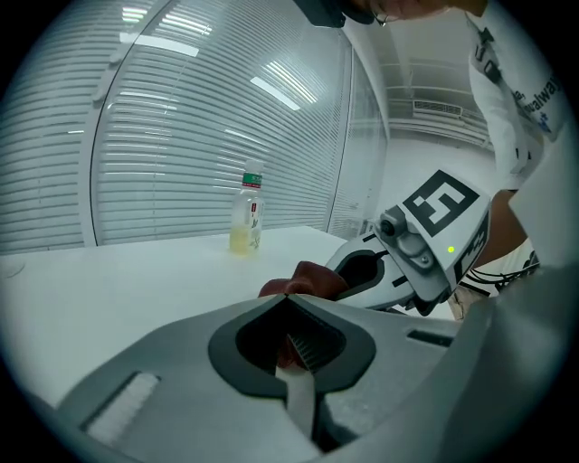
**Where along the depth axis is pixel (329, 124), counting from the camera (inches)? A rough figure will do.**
25 in

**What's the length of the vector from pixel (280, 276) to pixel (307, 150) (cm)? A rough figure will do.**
56 cm

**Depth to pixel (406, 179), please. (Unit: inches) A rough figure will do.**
80 in

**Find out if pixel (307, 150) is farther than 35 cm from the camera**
yep

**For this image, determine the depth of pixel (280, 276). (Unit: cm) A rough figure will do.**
25 cm

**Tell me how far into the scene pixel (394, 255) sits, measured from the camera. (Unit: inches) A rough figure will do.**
4 in

